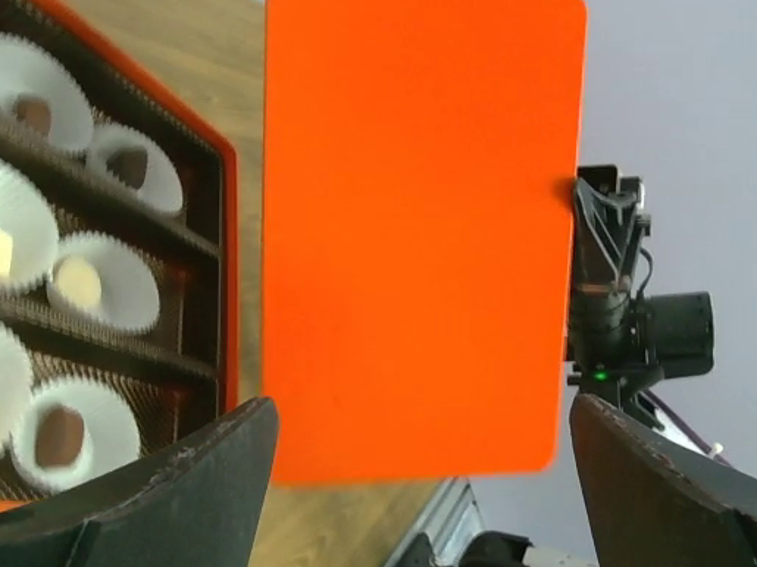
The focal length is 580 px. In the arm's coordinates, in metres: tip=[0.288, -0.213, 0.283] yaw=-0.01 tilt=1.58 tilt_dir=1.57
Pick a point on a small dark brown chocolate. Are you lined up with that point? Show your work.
Small dark brown chocolate: at (59, 439)
Going straight down, the gripper lands: left of the image
Gap right in the image ≈ 0.042 m
Gap up in the image ≈ 0.079 m
Image right, in the arm's axes = (cos(yaw), sin(yaw)) = (cos(-0.01), sin(-0.01)) = (1.000, -0.010)
Image up, in the arm's axes = (-sin(yaw), cos(yaw)) = (0.010, 1.000)
Move = gap right · image right + gap up · image up = 0.042 · (1.000, -0.010) + 0.079 · (0.010, 1.000) = (0.043, 0.079) m
New position = tip + move = (0.288, -0.213) + (0.043, 0.079) = (0.331, -0.134) m
Distance to move = √(0.043² + 0.079²) = 0.090 m
Lined up (within 0.02 m)? 0.090 ≥ 0.02, so no
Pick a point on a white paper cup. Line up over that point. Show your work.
White paper cup: at (110, 431)
Going straight down, the gripper lands: left of the image
Gap right in the image ≈ 0.068 m
Gap up in the image ≈ 0.098 m
Image right, in the arm's axes = (cos(yaw), sin(yaw)) = (cos(-0.01), sin(-0.01)) = (1.000, -0.010)
Image up, in the arm's axes = (-sin(yaw), cos(yaw)) = (0.010, 1.000)
Move = gap right · image right + gap up · image up = 0.068 · (1.000, -0.010) + 0.098 · (0.010, 1.000) = (0.069, 0.097) m
New position = tip + move = (0.288, -0.213) + (0.069, 0.097) = (0.357, -0.116) m
Distance to move = √(0.069² + 0.097²) = 0.119 m
Lined up before the move (within 0.02 m)? 0.119 ≥ 0.02, so no
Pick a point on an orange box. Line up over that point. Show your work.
Orange box: at (177, 372)
Going straight down, the gripper lands: left of the image
Gap right in the image ≈ 0.088 m
Gap up in the image ≈ 0.151 m
Image right, in the arm's axes = (cos(yaw), sin(yaw)) = (cos(-0.01), sin(-0.01)) = (1.000, -0.010)
Image up, in the arm's axes = (-sin(yaw), cos(yaw)) = (0.010, 1.000)
Move = gap right · image right + gap up · image up = 0.088 · (1.000, -0.010) + 0.151 · (0.010, 1.000) = (0.090, 0.150) m
New position = tip + move = (0.288, -0.213) + (0.090, 0.150) = (0.378, -0.063) m
Distance to move = √(0.090² + 0.150²) = 0.175 m
Lined up before the move (within 0.02 m)? 0.175 ≥ 0.02, so no
